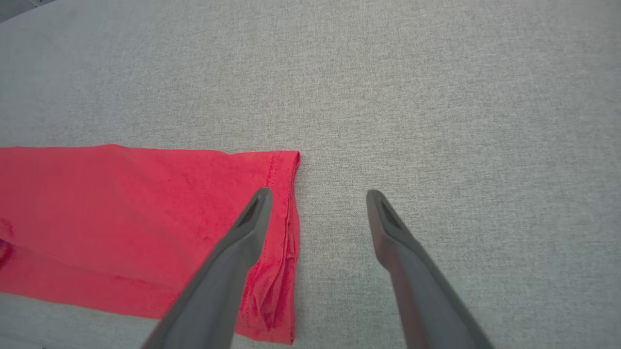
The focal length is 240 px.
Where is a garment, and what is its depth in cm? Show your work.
Location: (119, 214)
Edges: (145, 316), (151, 149)
Apparent size = √((151 − 145)² + (316 − 149)²) = 167 px
Actual size ≈ 12.9 cm
Depth = focal length × actual size ÷ apparent size = 240 × 12.9 ÷ 167 = 18.5 cm
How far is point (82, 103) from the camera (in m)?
0.237
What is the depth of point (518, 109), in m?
0.163
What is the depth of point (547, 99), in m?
0.162
